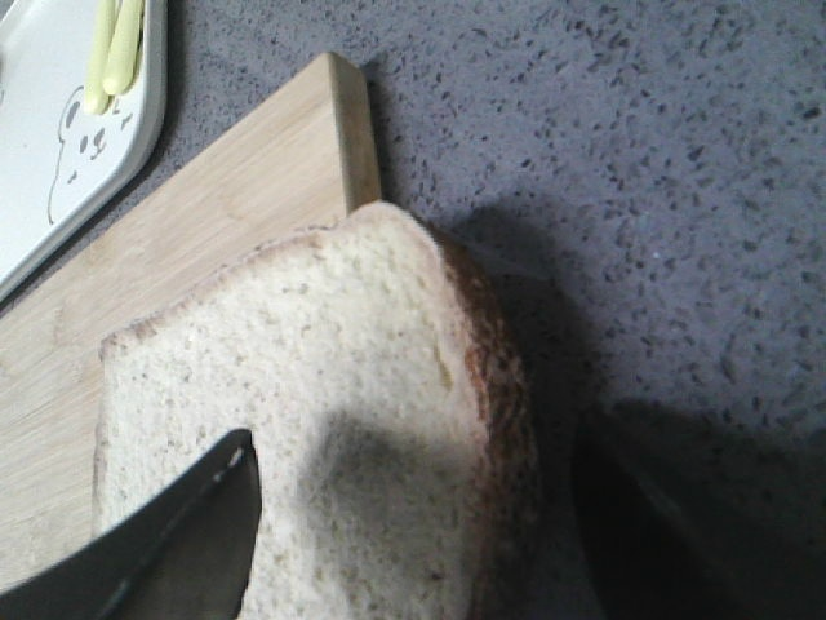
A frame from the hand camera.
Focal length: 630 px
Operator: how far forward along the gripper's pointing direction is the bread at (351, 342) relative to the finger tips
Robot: 26 mm
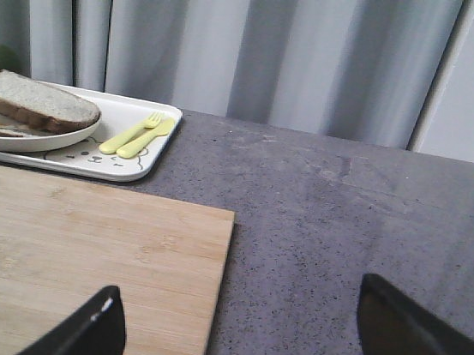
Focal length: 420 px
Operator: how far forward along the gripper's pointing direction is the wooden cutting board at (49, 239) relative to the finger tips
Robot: 222 mm
